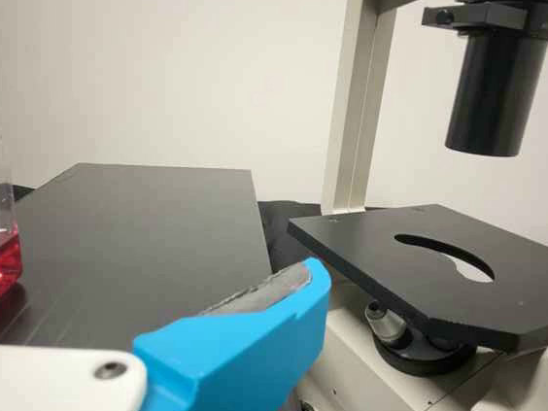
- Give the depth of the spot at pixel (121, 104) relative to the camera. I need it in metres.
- 0.993 m from the camera.
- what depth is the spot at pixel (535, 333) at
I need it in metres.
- Around 0.227 m.
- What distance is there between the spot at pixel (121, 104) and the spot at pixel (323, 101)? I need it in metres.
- I get 0.472 m.
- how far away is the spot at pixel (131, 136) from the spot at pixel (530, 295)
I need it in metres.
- It comes to 0.929 m.
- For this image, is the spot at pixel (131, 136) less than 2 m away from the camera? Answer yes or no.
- Yes.
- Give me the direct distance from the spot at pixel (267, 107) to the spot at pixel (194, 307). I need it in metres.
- Close to 0.805 m.
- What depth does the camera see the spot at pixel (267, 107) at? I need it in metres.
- 1.011 m, roughly.
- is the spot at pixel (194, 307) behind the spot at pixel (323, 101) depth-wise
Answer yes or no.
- No.
